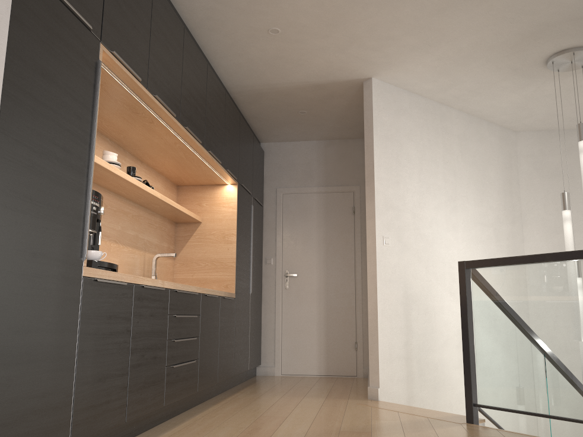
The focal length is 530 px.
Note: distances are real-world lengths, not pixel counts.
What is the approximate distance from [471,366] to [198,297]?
74.4 inches

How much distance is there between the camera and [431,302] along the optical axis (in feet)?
15.2

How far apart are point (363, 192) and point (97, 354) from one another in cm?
415

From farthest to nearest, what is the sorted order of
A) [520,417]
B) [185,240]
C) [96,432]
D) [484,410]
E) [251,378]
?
[251,378]
[185,240]
[520,417]
[484,410]
[96,432]

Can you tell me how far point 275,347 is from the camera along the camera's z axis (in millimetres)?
5854

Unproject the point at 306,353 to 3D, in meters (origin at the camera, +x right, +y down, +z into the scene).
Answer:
(0.16, 1.49, 5.80)

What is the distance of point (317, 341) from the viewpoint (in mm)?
5808

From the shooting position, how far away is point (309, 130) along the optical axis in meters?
5.91

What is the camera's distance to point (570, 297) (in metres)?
2.86

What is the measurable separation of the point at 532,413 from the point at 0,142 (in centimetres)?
293

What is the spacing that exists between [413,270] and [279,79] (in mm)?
2042

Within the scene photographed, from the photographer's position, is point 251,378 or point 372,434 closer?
point 372,434

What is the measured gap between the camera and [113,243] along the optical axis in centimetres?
377

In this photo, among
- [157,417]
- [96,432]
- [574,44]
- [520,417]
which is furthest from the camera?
[574,44]

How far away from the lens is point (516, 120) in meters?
5.57

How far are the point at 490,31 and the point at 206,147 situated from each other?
2.26m

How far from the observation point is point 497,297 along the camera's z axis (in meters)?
3.20

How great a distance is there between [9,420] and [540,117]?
214 inches

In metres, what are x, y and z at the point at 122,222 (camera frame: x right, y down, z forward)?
(-1.26, 0.03, 3.91)

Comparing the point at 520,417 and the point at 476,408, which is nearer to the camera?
the point at 476,408

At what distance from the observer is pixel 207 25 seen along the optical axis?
379 cm

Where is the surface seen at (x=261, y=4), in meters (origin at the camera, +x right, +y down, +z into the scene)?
(-0.20, -1.43, 3.53)

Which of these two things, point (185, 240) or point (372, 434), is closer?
point (372, 434)
